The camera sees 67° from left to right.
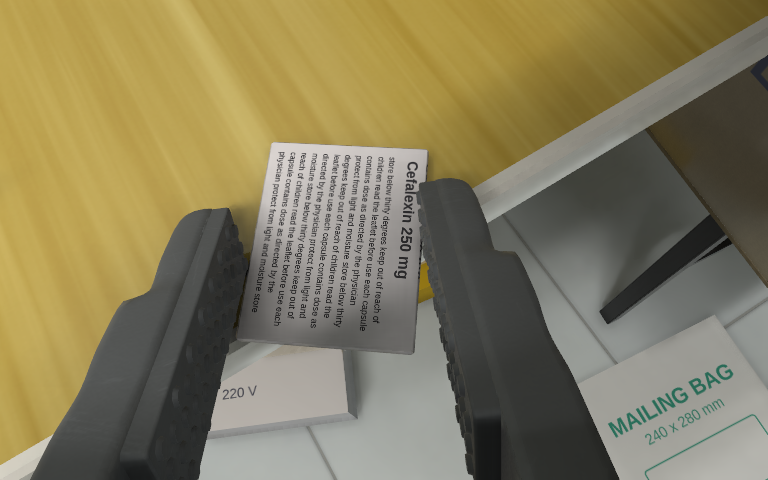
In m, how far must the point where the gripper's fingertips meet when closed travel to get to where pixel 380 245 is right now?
0.02

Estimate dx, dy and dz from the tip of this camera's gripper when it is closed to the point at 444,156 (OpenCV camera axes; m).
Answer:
(0.026, -0.009, 0.000)

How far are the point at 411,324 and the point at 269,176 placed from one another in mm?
47

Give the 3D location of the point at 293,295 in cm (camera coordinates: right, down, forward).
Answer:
(-1.9, 1.2, 12.2)

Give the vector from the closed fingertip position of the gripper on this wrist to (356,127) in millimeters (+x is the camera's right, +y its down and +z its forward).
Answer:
(6, -17, 5)

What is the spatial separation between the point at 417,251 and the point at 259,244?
0.113 feet

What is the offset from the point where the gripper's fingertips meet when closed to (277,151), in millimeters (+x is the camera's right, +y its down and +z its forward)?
(-13, -10, 1)

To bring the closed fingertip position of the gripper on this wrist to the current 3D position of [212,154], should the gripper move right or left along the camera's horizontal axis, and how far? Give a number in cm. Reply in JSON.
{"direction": "left", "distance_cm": 2.9}

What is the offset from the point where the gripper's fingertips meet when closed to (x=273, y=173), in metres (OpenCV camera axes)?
(-0.013, -0.005, -0.001)

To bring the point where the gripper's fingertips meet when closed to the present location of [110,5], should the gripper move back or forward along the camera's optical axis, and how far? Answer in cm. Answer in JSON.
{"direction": "forward", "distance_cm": 2.3}

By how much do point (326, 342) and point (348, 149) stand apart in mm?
45

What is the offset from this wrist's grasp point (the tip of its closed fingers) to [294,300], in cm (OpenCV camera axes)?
(-0.6, 2.3, -1.2)

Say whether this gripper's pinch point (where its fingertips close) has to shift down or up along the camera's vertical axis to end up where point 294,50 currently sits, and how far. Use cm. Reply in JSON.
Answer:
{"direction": "up", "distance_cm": 3.8}

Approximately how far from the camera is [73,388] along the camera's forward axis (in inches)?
4.72

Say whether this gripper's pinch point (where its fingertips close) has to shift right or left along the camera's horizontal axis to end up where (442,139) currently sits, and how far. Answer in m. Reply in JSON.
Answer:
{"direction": "right", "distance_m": 0.026}

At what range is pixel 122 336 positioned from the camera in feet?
0.28

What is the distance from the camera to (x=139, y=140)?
5.55 inches

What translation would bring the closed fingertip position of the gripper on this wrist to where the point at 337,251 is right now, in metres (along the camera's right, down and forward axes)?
(0.002, 0.013, -0.009)

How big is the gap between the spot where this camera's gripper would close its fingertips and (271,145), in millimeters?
19

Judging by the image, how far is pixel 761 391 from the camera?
2.510 feet
